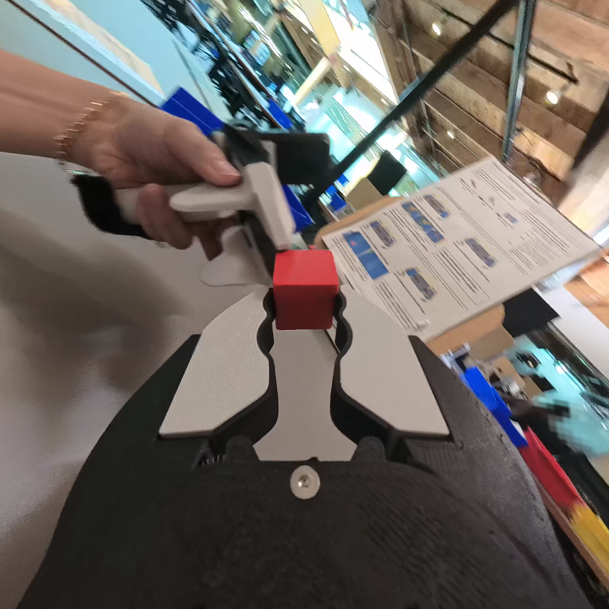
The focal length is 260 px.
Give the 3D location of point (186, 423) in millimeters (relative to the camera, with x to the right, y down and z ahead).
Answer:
(-30, 30, 64)

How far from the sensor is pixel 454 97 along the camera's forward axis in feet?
15.985

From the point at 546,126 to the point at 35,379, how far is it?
17.949 feet

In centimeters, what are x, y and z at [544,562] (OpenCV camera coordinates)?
(4.1, 4.4, 4.3)

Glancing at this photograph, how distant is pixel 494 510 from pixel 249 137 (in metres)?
0.189

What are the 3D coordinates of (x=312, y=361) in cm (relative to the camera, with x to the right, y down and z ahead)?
(1.4, 9.7, 43.6)

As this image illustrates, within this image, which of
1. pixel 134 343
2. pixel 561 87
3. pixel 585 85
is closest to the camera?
pixel 134 343

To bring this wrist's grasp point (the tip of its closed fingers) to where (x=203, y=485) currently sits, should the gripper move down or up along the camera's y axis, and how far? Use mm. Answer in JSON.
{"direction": "down", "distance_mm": 43}

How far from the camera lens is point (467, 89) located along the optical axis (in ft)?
14.043

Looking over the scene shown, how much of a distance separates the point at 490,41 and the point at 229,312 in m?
5.566

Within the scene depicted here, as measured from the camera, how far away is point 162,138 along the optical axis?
6.52 inches

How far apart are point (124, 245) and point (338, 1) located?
704.2cm

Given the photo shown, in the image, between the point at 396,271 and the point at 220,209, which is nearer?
the point at 220,209

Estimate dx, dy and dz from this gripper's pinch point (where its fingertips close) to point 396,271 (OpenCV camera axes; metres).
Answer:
(0.178, -0.056, 0.352)

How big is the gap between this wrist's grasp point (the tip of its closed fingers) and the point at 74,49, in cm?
69.2

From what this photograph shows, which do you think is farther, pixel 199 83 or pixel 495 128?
pixel 495 128

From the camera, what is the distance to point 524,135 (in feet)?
13.246

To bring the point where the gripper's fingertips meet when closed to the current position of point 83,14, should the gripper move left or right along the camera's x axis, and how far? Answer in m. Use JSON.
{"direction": "left", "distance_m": 0.505}

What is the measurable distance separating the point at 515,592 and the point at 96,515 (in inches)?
2.82

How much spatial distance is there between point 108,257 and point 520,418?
10.732 feet

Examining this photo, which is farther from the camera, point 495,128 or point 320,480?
point 495,128

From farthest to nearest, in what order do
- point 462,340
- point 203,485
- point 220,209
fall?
point 462,340 > point 220,209 > point 203,485

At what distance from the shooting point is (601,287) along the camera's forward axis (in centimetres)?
441.2

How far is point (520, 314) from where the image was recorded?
54.28 inches

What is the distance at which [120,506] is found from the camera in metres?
0.050

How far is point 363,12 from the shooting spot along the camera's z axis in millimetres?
3939

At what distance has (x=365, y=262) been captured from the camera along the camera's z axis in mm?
511
